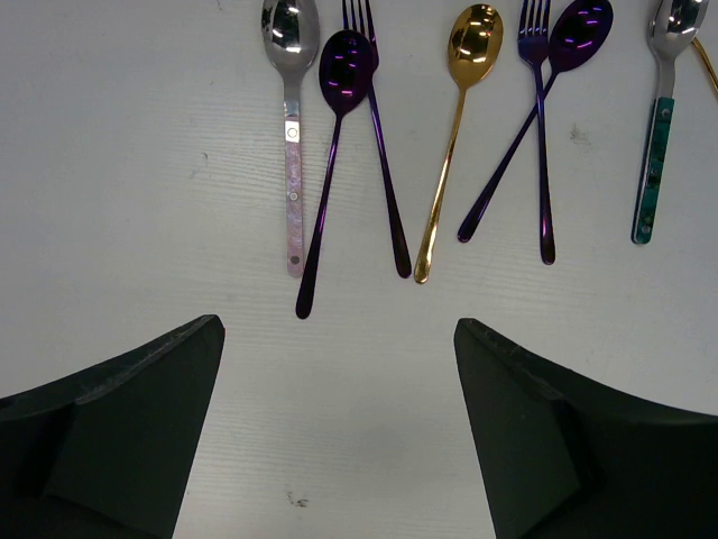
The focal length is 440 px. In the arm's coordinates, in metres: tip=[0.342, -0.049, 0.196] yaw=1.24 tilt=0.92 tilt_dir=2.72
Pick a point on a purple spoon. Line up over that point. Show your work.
Purple spoon: at (581, 28)
Spot straight below the gripper: (321, 306)
Offset right in the picture ≈ 0.188 m
Offset up in the picture ≈ 0.205 m
Picture right, in the arm's axes = (cos(yaw), sin(yaw)) = (cos(1.24), sin(1.24)) = (0.325, 0.946)
Picture up, in the arm's axes = (-sin(yaw), cos(yaw)) = (-0.946, 0.325)
Move = offset right × picture right + offset up × picture up = 0.188 × (0.325, 0.946) + 0.205 × (-0.946, 0.325) = (-0.133, 0.244) m
Goal = tip + move = (0.342, -0.049) + (-0.133, 0.244) = (0.209, 0.195) m
Distance to move = √((-0.133)² + 0.244²) = 0.278 m
Already lined up (within 0.02 m)? 0.278 ≥ 0.02, so no
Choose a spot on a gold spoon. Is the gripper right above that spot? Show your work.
Gold spoon: at (477, 34)
Spot straight below the gripper: (321, 306)
Offset right in the picture ≈ 0.108 m
Offset up in the picture ≈ 0.196 m
Picture right, in the arm's axes = (cos(yaw), sin(yaw)) = (cos(1.24), sin(1.24)) = (0.325, 0.946)
Picture up, in the arm's axes = (-sin(yaw), cos(yaw)) = (-0.946, 0.325)
Move = offset right × picture right + offset up × picture up = 0.108 × (0.325, 0.946) + 0.196 × (-0.946, 0.325) = (-0.150, 0.166) m
Goal = tip + move = (0.342, -0.049) + (-0.150, 0.166) = (0.192, 0.117) m
Distance to move = √((-0.150)² + 0.166²) = 0.224 m
Lined up (within 0.02 m)? 0.224 ≥ 0.02, so no
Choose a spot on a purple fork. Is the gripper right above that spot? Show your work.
Purple fork: at (402, 261)
Spot straight below the gripper: (321, 306)
Offset right in the picture ≈ 0.060 m
Offset up in the picture ≈ 0.034 m
Picture right, in the arm's axes = (cos(yaw), sin(yaw)) = (cos(1.24), sin(1.24)) = (0.325, 0.946)
Picture up, in the arm's axes = (-sin(yaw), cos(yaw)) = (-0.946, 0.325)
Move = offset right × picture right + offset up × picture up = 0.060 × (0.325, 0.946) + 0.034 × (-0.946, 0.325) = (-0.013, 0.068) m
Goal = tip + move = (0.342, -0.049) + (-0.013, 0.068) = (0.329, 0.019) m
Distance to move = √((-0.013)² + 0.068²) = 0.069 m
Lined up (within 0.02 m)? 0.069 ≥ 0.02, so no
